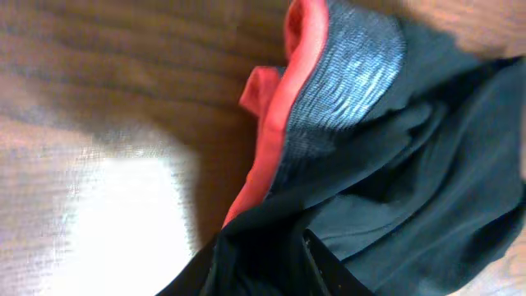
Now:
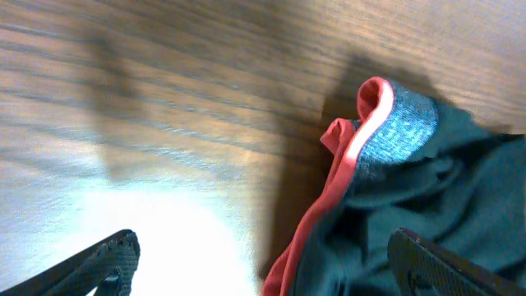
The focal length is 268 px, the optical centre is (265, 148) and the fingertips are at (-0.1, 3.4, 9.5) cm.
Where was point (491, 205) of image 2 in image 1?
[483, 154]
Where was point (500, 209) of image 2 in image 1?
[493, 158]
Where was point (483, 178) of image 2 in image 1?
[474, 121]
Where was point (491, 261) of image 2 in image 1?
[480, 219]
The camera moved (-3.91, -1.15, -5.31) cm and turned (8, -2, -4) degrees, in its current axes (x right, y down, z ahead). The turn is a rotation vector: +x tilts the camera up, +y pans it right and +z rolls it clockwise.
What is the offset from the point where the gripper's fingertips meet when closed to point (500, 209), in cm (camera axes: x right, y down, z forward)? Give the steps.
Same point in image 1: (493, 158)
Lens distortion: small
With the camera's turn undone = (493, 158) rotated by (-8, 2, 4) degrees = (512, 214)
Parallax in x = 512 − 500 = 12 px
Pixels from centre = 512 − 265 = 247 px
Depth = (focal length × move right − pixels from centre × move ahead) ÷ parallax = (268 × (-3.91) − 247 × (-5.31)) ÷ 12 = (-1047.88 − (-1311.57)) ÷ 12 = 263.69 ÷ 12 = 22.0 cm
Right of the camera ≈ 19.6 cm
Down from the camera ≈ 5.1 cm
From the fingertips = (right, down, depth) − fingertips = (19.6, 5.1, 22.0) − (-0.1, 3.4, 9.5) = (19.7, 1.7, 12.5) cm
Would closing now pinch that exact spot? no
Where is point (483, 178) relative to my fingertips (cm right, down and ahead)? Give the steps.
Same point in image 1: (474, 121)
Lens distortion: small
With the camera's turn undone = (474, 121) rotated by (-8, 2, 4) degrees = (489, 174)
Parallax in x = 489 − 483 = 6 px, too small to triangulate
Depth ≈ 21.5 cm
Right of the camera ≈ 17.8 cm
Down from the camera ≈ 2.4 cm
From the fingertips = (right, down, depth) − fingertips = (17.8, 2.4, 21.5) − (-0.1, 3.4, 9.5) = (17.9, -1.0, 12.0) cm
Would closing now pinch that exact spot? no
